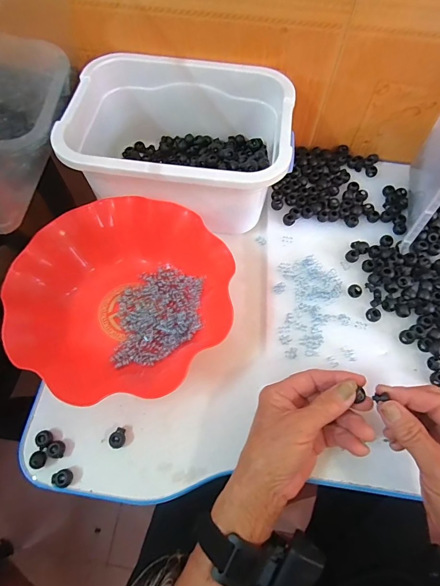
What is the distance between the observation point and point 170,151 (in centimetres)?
50.4

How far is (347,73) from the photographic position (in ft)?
1.39

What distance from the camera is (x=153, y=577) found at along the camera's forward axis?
0.32 metres

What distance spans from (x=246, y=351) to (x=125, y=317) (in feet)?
0.47

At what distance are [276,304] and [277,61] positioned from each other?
0.30 meters

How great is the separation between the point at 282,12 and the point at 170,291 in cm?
32.9

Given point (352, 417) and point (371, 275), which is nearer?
point (352, 417)

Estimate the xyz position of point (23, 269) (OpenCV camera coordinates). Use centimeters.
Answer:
(-20.8, -2.5, 36.8)

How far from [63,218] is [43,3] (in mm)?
246

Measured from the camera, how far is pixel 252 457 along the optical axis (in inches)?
11.56

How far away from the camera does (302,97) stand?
46.2 centimetres

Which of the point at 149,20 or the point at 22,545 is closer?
the point at 149,20

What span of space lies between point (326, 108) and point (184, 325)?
35.0cm

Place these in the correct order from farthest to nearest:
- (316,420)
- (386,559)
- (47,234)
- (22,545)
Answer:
(22,545) → (386,559) → (47,234) → (316,420)

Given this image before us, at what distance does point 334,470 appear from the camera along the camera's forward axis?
337 millimetres

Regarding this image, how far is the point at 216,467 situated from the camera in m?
0.33

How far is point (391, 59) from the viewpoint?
405 mm

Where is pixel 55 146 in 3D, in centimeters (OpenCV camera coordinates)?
(-16.8, -15.0, 35.7)

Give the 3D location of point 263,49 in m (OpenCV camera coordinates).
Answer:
(0.052, -0.291, 0.414)

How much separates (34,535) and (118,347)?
2.596 feet

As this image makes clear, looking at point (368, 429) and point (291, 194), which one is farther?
point (291, 194)

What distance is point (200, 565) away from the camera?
278 mm

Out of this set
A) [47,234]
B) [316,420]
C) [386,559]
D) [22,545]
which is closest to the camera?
[316,420]
